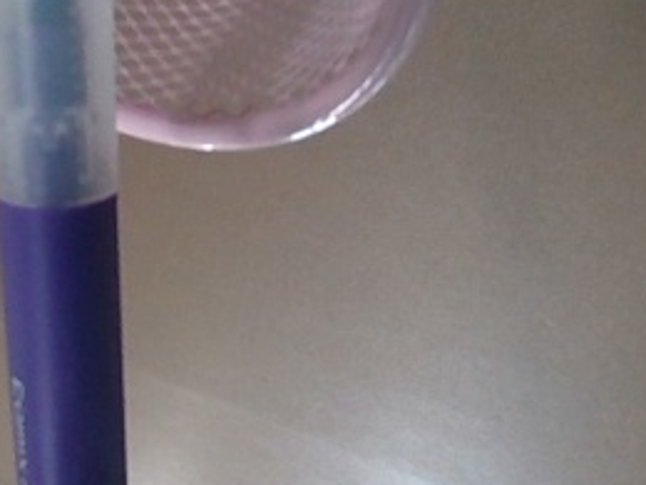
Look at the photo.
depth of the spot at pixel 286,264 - 35.9 cm
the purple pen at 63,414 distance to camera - 12.2 cm
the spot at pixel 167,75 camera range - 17.5 cm
